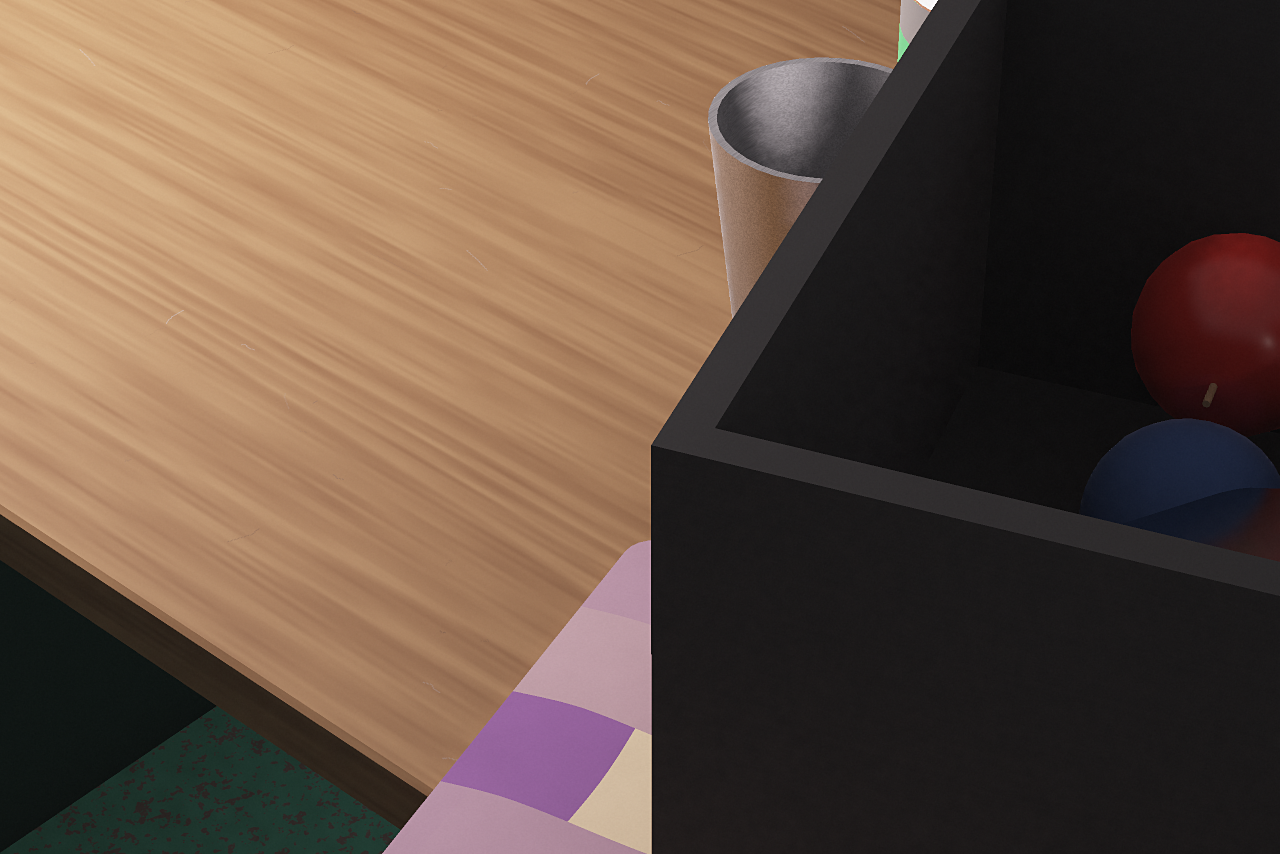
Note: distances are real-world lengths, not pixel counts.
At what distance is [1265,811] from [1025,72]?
324 millimetres

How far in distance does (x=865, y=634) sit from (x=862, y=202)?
14.8cm

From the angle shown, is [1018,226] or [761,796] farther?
[1018,226]

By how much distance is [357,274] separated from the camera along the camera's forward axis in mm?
1136

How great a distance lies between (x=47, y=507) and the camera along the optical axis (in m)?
1.025

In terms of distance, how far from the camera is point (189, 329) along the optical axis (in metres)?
1.108

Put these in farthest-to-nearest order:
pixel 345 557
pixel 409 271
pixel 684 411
pixel 409 271 → pixel 345 557 → pixel 684 411

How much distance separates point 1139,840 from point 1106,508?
0.174 m

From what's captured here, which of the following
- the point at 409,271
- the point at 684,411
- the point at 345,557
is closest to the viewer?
the point at 684,411

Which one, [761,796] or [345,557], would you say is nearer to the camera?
[761,796]

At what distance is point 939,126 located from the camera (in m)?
0.937

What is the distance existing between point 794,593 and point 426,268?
0.393m

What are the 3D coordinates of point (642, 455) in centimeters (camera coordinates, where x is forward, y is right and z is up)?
(104.7, 0.1, -1.0)

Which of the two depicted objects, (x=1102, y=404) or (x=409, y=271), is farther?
(x=409, y=271)

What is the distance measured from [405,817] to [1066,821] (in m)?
0.233

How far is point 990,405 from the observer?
1.060 meters

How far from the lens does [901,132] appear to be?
35.12 inches

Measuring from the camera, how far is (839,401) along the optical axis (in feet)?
2.935

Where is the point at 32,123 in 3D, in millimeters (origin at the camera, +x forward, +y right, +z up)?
(1223, -247, 123)

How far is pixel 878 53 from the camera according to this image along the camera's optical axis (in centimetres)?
126.6

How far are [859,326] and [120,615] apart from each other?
0.903 feet

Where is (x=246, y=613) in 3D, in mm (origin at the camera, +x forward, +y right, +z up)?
(981, -128, -61)

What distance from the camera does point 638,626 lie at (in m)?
0.971
